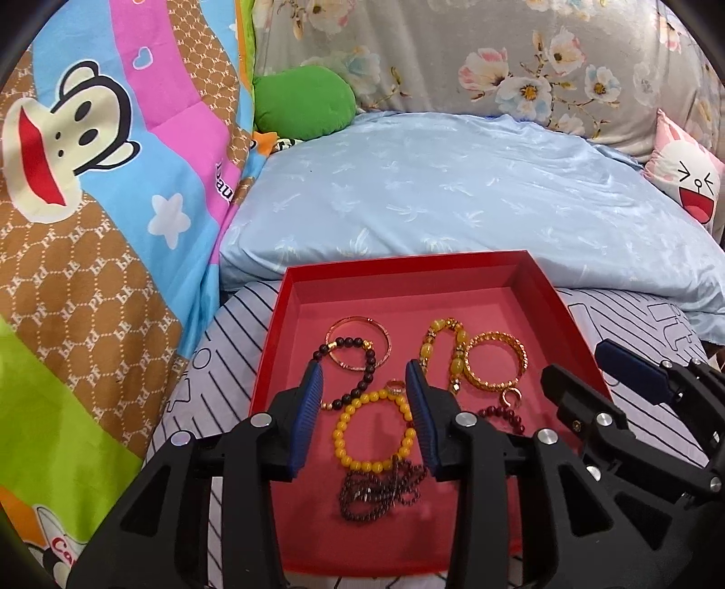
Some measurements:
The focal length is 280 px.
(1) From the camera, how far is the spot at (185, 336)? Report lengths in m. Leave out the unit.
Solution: 0.258
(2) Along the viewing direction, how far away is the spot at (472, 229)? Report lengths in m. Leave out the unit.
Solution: 0.301
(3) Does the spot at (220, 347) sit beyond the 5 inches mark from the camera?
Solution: yes
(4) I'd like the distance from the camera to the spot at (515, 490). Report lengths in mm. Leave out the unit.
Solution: 133
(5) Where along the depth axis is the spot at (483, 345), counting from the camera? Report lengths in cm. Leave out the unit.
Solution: 22.6
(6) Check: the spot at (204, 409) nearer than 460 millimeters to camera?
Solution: yes
